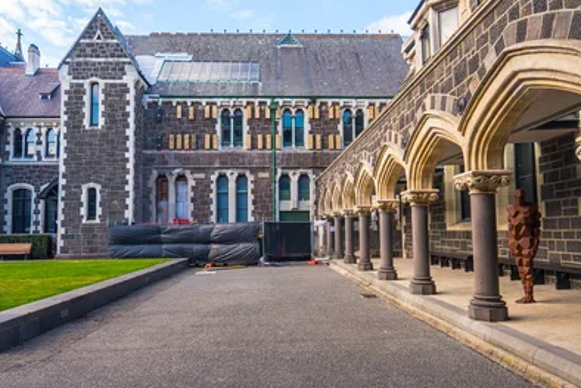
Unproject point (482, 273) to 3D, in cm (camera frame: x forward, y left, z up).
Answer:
(597, -253, -105)

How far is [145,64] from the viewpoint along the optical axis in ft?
98.7

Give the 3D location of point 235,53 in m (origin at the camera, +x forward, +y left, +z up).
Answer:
(31.80, 3.80, 9.64)

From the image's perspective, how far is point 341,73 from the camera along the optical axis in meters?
29.9

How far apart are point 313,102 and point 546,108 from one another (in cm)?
2167

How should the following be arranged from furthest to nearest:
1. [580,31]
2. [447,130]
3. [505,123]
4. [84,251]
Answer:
[84,251]
[447,130]
[505,123]
[580,31]

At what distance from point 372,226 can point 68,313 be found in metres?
17.7

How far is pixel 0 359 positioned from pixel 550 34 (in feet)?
22.0

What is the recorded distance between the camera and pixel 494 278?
593cm

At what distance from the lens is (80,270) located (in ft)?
43.0

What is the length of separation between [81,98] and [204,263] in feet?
39.6

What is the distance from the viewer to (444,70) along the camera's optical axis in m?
7.10

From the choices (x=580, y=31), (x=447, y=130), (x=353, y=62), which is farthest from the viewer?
(x=353, y=62)

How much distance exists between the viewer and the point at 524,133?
27.4ft

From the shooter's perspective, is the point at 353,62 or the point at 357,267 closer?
the point at 357,267

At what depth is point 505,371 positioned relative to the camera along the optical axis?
4.38m

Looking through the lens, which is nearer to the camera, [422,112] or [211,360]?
[211,360]

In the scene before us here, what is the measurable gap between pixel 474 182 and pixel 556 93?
142 cm

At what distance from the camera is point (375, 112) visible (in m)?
27.6

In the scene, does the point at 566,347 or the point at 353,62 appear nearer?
the point at 566,347

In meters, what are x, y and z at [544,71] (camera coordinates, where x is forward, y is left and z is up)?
(4.45, -2.47, 1.19)

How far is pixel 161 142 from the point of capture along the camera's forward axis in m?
26.7

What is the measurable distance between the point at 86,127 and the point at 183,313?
1921cm
